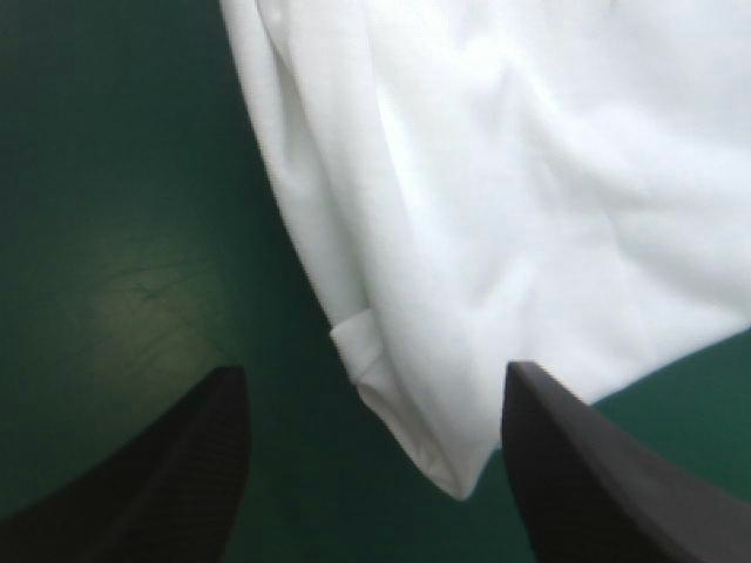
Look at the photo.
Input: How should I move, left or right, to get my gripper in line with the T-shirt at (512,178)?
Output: right
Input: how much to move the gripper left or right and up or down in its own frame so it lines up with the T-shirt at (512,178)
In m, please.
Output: right 0.038 metres, then up 0.034 metres
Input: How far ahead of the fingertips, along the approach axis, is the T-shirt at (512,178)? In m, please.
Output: around 0.057 metres
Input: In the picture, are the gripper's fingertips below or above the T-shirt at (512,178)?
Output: below
